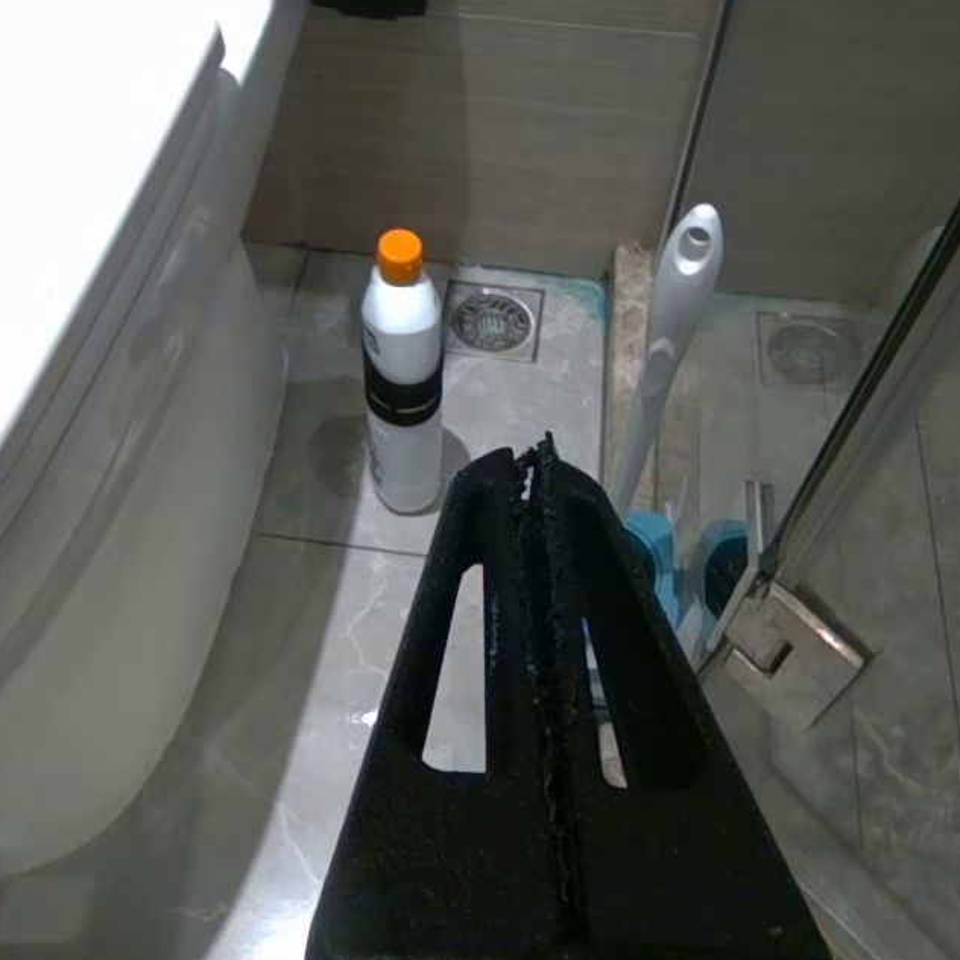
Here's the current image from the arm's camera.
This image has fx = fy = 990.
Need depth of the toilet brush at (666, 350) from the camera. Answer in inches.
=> 18.7 inches
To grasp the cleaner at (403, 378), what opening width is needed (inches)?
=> 2.4 inches
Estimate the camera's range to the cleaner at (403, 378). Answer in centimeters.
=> 74.8 centimeters
